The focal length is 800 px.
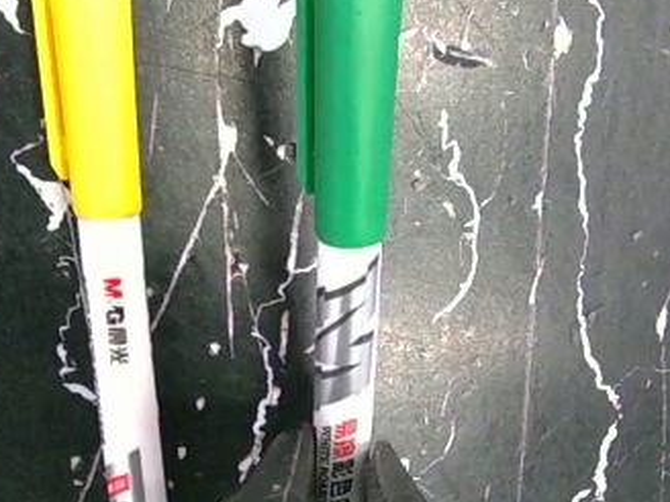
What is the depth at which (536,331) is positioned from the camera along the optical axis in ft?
0.54

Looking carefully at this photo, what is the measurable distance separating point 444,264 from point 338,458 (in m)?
0.04

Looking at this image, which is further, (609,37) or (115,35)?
(609,37)

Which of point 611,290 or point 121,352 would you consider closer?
point 121,352

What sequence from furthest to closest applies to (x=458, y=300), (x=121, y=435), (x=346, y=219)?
1. (x=458, y=300)
2. (x=121, y=435)
3. (x=346, y=219)

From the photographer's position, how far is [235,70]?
5.51 inches

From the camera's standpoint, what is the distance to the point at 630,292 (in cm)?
17.0

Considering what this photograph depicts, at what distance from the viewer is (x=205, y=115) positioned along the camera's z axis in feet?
0.46

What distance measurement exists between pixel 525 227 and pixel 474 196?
0.01 meters

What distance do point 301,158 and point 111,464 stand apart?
6.5 cm

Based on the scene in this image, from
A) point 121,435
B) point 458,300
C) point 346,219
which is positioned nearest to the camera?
point 346,219

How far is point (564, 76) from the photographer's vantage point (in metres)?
0.16

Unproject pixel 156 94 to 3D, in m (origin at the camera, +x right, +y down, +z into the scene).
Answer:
(-0.030, -0.026, 0.137)

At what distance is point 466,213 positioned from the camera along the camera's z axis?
156mm

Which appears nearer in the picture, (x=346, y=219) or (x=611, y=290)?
(x=346, y=219)

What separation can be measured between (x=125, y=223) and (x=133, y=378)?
26 millimetres

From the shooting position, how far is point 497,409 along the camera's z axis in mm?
167

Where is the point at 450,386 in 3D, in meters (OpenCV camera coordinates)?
(0.024, 0.028, 0.163)

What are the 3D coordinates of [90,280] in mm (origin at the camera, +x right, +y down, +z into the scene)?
(-40, 5, 133)

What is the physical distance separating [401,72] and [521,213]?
0.121 feet

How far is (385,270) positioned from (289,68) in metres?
0.04

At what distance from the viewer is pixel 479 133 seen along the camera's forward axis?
6.05 inches

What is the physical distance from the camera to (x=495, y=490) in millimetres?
172
